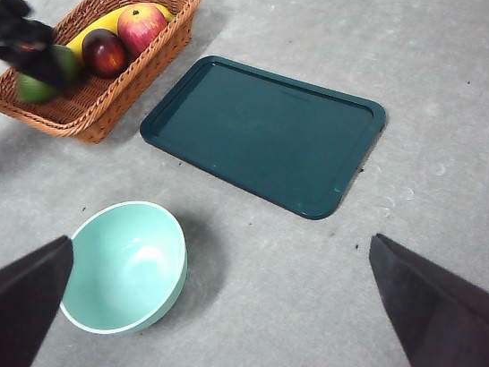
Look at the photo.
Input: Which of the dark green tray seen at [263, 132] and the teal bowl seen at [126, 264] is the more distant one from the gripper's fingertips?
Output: The dark green tray.
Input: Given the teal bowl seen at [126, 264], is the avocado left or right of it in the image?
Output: Left.
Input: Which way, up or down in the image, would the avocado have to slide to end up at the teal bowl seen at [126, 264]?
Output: Down.
